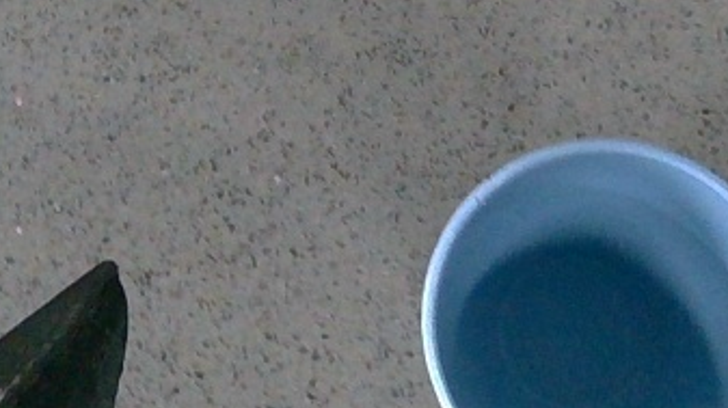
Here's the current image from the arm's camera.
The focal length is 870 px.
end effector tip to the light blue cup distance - 0.185m
